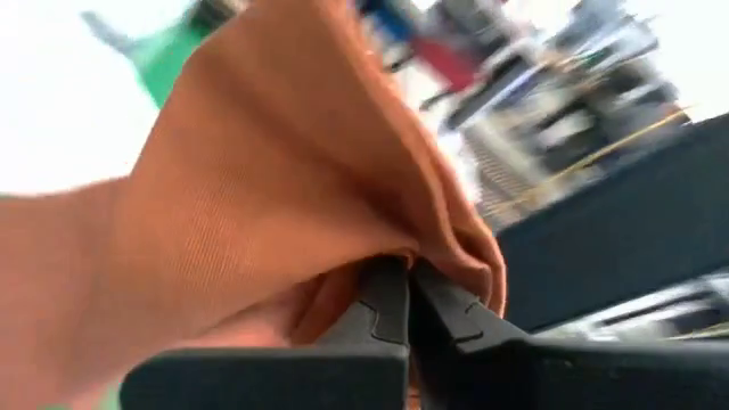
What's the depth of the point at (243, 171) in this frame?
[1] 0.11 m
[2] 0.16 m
[1]
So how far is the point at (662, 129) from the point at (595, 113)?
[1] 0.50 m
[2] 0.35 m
[1]
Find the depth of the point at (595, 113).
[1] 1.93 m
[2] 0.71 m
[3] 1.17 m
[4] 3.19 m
[4]
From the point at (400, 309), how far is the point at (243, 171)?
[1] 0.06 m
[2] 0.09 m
[1]
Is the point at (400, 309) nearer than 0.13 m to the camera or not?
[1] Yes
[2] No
[1]
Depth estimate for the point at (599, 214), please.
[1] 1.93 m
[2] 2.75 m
[1]
